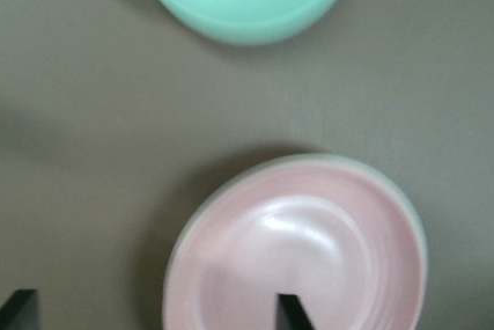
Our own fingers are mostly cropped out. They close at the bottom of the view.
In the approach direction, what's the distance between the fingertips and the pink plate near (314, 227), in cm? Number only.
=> 15.6
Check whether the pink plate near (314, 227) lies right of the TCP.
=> yes
